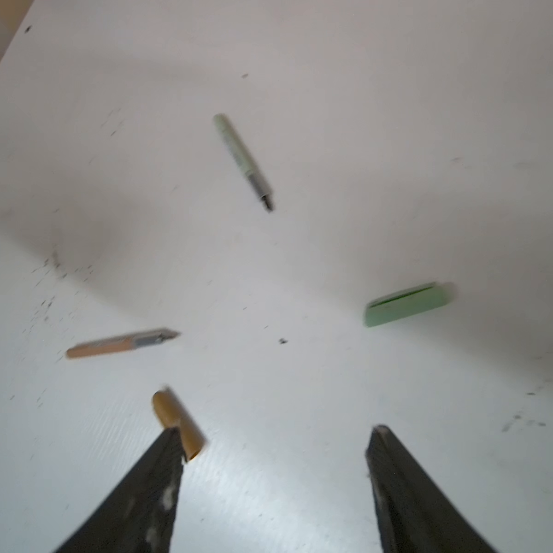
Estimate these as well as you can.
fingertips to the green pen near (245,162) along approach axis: 25.5 centimeters.
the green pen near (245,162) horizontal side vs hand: Left.
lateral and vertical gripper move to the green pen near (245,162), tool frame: Left by 3.0 centimeters, up by 4.1 centimeters.
